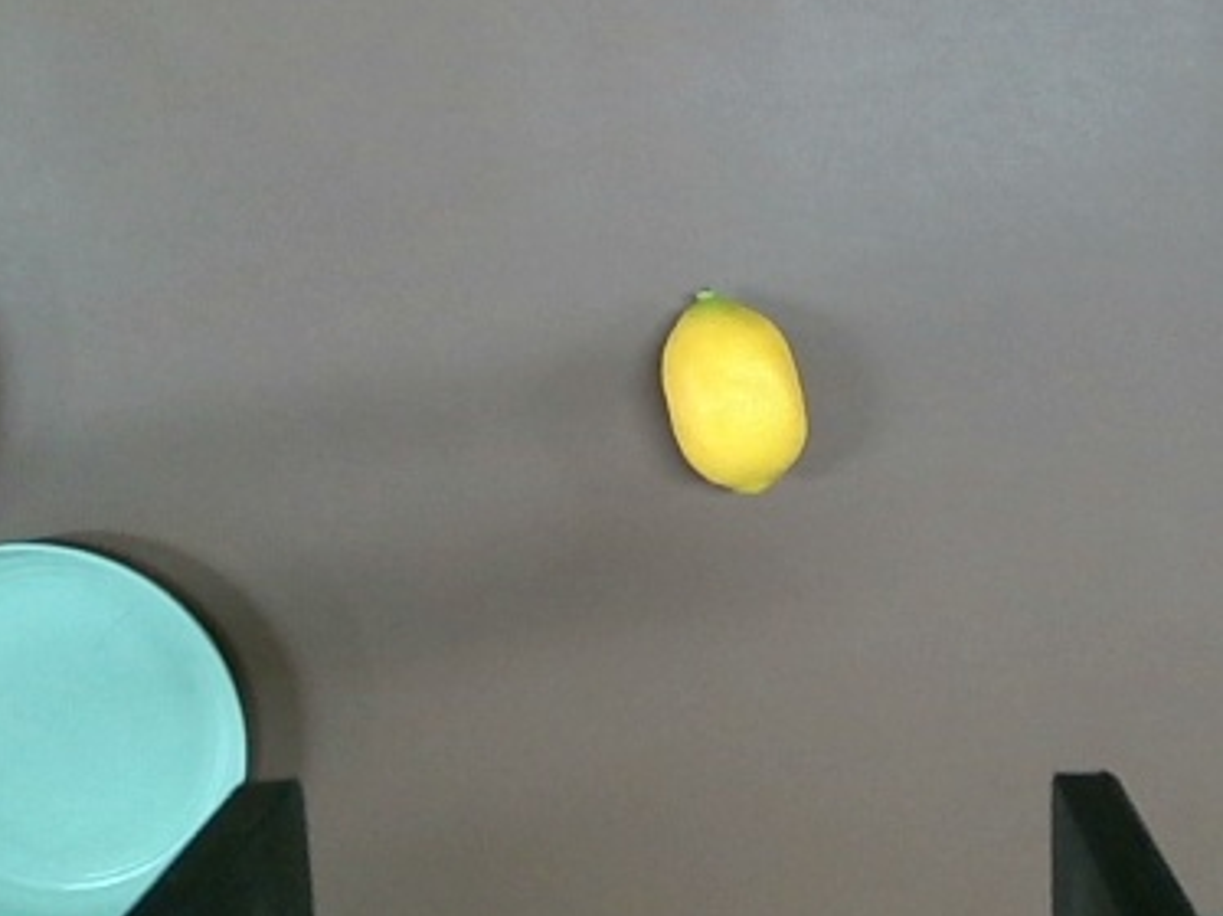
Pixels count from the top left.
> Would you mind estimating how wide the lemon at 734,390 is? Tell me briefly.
Somewhere near 5.6 cm.
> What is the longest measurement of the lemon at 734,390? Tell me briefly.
Around 8.8 cm long.
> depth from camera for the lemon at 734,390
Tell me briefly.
Approximately 52.9 cm.
